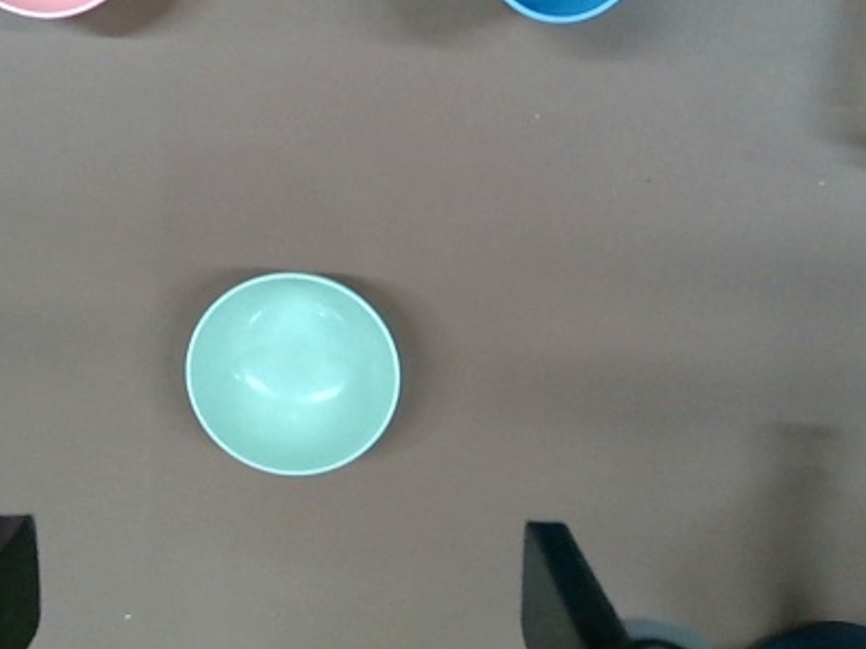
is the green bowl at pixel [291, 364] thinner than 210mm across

yes

